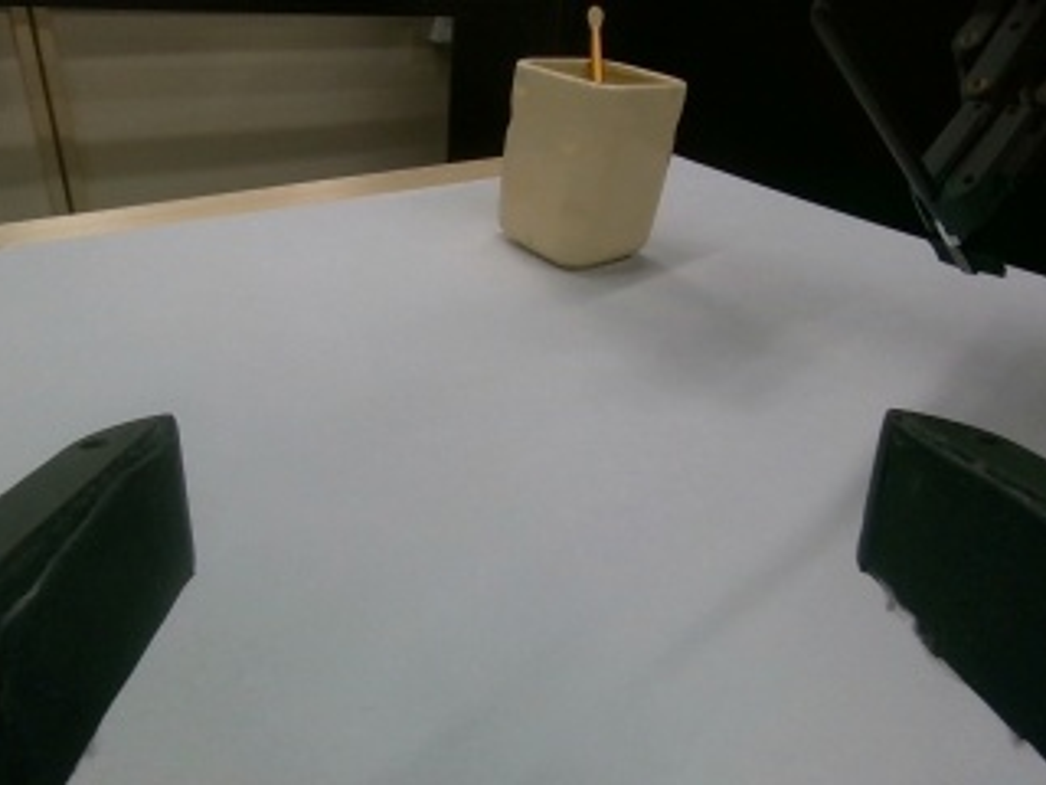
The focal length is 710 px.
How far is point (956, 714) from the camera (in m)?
0.20
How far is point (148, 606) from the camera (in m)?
0.08
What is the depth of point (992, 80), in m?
0.25
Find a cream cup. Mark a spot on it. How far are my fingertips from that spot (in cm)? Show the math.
Where the fingertips would meet: at (520, 434), depth ≈ 11.2 cm
Cream cup: at (590, 158), depth ≈ 39.7 cm
Forward = object depth - fingertip depth = 39.7 - 11.2 = 28.5 cm
Right of the fingertips ≈ 6.7 cm
Down from the fingertips ≈ -13.8 cm
Distance = sqrt(forward^2 + right^2 + down^2) = sqrt(28.5^2 + 6.7^2 + (-13.8)^2) = 32.4 cm
